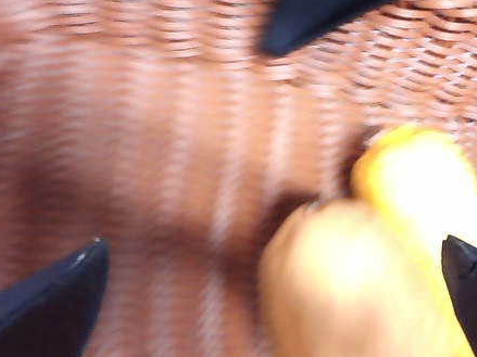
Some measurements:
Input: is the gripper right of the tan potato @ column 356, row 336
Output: Nope.
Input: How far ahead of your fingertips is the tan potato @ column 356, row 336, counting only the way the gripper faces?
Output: I'd say 24 millimeters.
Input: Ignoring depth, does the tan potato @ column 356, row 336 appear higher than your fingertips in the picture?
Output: Nope.
